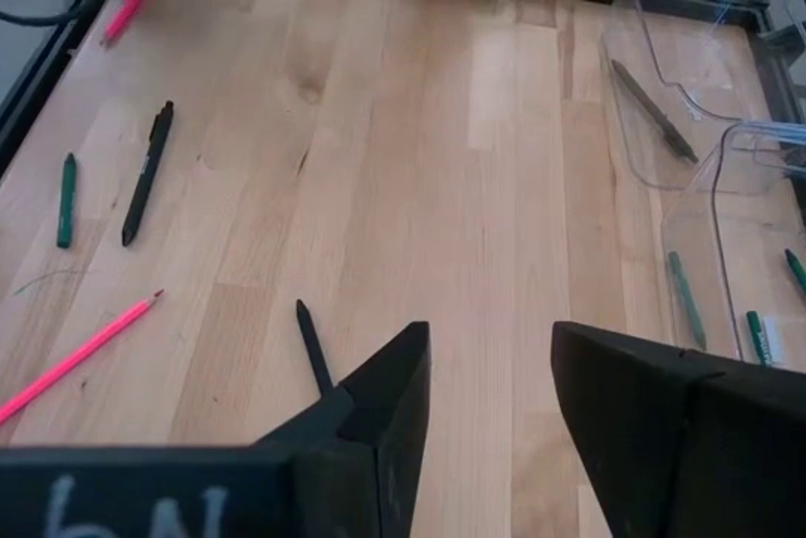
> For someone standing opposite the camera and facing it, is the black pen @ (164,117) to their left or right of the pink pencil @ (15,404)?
Left
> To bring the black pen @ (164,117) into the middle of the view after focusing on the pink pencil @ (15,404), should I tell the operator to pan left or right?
Right
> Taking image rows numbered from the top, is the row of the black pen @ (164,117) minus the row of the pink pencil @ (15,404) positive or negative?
Negative
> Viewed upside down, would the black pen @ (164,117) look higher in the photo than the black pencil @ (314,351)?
No
